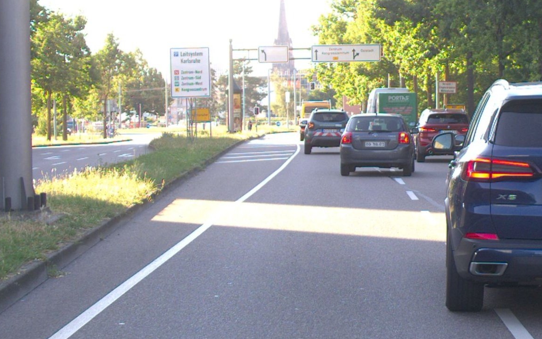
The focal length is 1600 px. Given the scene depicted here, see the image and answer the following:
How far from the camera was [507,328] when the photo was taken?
11439 mm

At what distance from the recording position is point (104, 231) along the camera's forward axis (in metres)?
18.2

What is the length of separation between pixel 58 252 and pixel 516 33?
47530mm

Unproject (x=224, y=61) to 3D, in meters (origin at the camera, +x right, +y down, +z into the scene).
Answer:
(-1.84, -4.26, 63.93)

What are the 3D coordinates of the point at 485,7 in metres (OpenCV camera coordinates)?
(8.05, -6.03, 59.77)

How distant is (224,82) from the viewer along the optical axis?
64.0 m

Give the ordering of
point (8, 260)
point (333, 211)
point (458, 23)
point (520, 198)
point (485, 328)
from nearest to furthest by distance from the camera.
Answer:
1. point (520, 198)
2. point (485, 328)
3. point (8, 260)
4. point (333, 211)
5. point (458, 23)

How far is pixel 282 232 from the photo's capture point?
66.4ft

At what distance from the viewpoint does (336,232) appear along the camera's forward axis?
2027 cm

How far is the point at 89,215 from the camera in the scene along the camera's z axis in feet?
64.8

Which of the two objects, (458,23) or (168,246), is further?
(458,23)

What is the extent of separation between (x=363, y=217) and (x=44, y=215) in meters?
6.42

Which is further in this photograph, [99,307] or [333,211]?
[333,211]

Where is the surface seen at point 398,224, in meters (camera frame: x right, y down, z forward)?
(1.72, 0.73, 21.63)

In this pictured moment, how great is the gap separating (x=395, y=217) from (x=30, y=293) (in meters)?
11.0

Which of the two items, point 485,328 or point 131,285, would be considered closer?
point 485,328

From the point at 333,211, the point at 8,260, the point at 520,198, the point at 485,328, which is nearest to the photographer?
the point at 520,198

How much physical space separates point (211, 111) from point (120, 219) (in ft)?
183

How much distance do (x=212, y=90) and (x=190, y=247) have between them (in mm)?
46615

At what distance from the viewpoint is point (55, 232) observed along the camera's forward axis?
1696cm

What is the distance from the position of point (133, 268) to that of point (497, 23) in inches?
1820

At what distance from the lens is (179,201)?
2711 cm

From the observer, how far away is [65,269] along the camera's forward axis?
47.5ft
